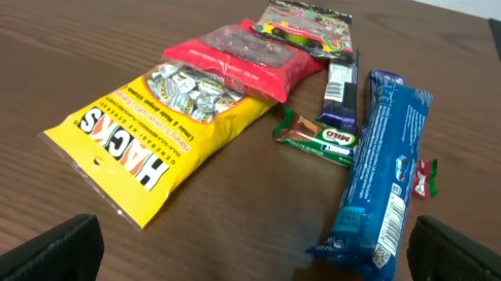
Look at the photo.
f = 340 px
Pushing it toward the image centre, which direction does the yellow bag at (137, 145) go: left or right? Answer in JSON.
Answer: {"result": "right"}
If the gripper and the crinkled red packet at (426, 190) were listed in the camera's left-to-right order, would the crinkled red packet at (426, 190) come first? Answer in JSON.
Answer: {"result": "no"}
